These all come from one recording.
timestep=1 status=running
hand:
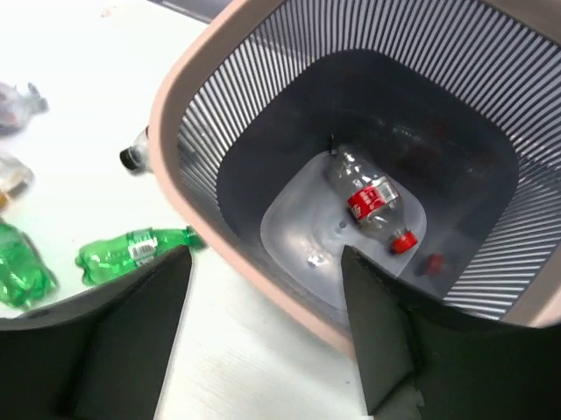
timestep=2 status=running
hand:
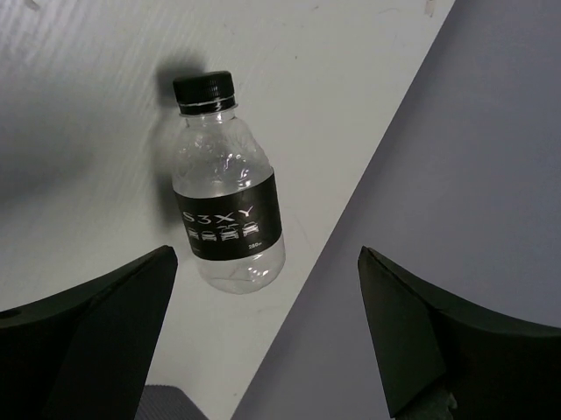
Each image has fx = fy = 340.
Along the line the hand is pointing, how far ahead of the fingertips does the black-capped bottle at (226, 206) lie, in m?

0.037

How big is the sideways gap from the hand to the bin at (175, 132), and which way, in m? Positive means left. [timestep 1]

+0.060

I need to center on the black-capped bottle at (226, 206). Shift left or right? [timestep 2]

left

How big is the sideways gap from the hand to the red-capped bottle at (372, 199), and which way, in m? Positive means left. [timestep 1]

-0.123

